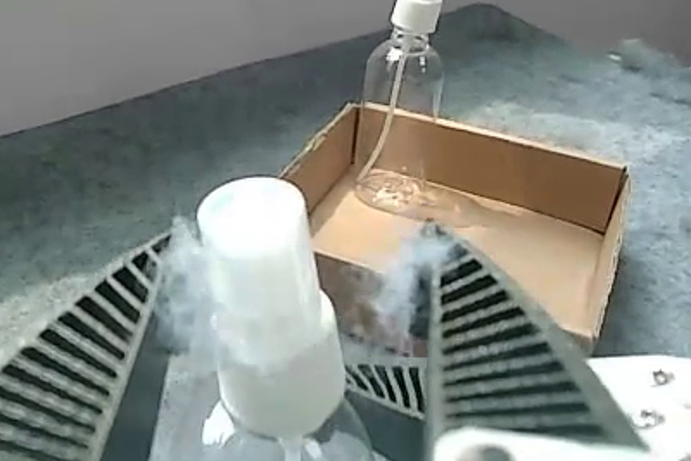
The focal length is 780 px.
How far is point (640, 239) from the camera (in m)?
0.431
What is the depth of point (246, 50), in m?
0.618
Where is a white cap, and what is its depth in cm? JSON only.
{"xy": [415, 14], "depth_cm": 39.6}
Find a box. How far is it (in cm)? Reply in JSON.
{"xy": [538, 208], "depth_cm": 44.5}
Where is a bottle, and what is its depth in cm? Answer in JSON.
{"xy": [403, 78], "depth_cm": 41.4}
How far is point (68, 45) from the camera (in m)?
0.521
